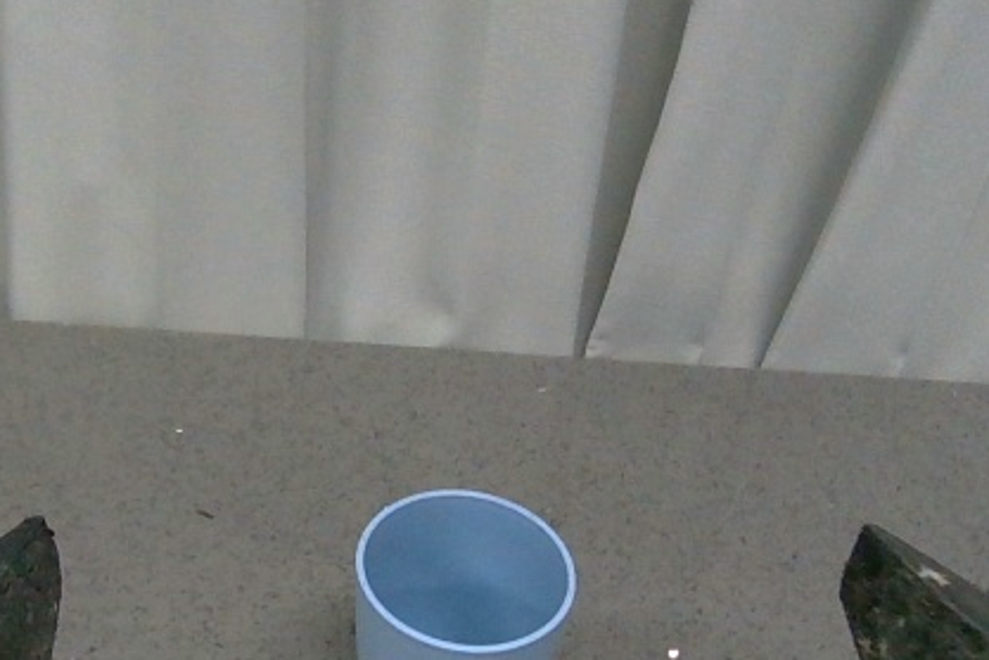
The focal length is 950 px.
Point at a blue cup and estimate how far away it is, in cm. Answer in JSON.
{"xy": [463, 573], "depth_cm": 39.2}
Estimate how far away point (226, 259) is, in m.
0.623
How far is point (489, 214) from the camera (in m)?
0.600
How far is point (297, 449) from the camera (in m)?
0.558
